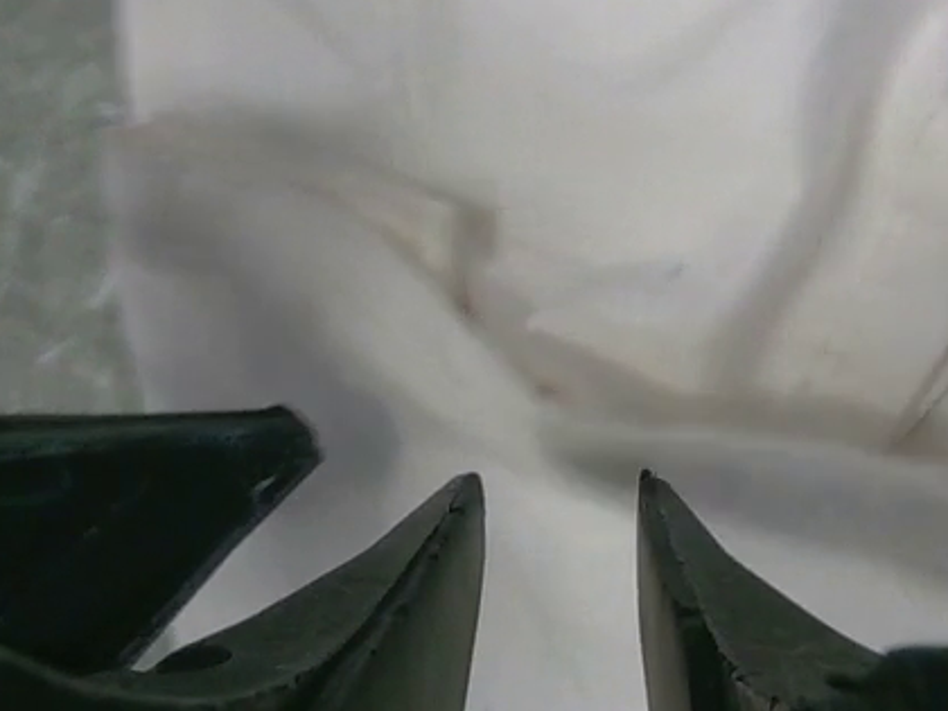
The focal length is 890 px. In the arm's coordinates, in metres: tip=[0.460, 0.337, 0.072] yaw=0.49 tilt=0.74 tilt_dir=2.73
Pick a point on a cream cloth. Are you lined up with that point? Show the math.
Cream cloth: at (838, 188)
Going straight down, the gripper lands at: (661, 422)
Offset right in the image ≈ 0.031 m
Offset up in the image ≈ 0.048 m
Image right, in the arm's axes = (cos(yaw), sin(yaw)) = (cos(0.49), sin(0.49)) = (0.882, 0.471)
Image up, in the arm's axes = (-sin(yaw), cos(yaw)) = (-0.471, 0.882)
Move = offset right * image right + offset up * image up = 0.031 * (0.882, 0.471) + 0.048 * (-0.471, 0.882) = (0.005, 0.057) m
Goal = tip + move = (0.460, 0.337) + (0.005, 0.057) = (0.465, 0.394) m
Length of the move = sqrt(0.005^2 + 0.057^2) = 0.057 m
Lined up (within 0.02 m)? 0.057 >= 0.02, so no
